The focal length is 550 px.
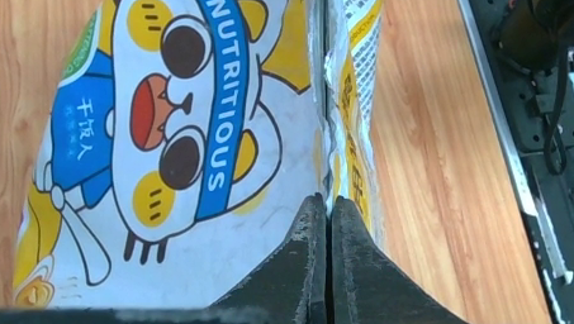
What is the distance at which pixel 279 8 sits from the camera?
0.212m

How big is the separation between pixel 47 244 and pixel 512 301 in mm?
322

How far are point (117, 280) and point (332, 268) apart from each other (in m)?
0.156

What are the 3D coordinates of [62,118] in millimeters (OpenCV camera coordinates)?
(-106, -21, 269)

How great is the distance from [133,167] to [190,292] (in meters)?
0.065

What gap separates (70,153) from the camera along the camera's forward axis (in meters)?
0.263

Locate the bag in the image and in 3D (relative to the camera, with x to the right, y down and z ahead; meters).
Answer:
[194,90], at (-0.038, -0.030, 0.230)

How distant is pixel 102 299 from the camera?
0.229 meters

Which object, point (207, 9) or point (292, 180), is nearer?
point (292, 180)

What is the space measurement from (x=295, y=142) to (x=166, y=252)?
0.069m

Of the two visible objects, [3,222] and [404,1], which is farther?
[404,1]

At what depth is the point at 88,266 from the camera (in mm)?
244

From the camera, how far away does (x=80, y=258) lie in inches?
9.82

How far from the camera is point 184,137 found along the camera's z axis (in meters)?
0.225

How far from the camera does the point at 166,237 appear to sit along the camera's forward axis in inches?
8.53

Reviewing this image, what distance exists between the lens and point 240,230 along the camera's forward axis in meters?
0.191

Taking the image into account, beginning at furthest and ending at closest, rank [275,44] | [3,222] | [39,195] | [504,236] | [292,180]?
[504,236]
[3,222]
[39,195]
[275,44]
[292,180]

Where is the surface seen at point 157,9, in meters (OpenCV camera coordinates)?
(-0.054, -0.065, 0.236)
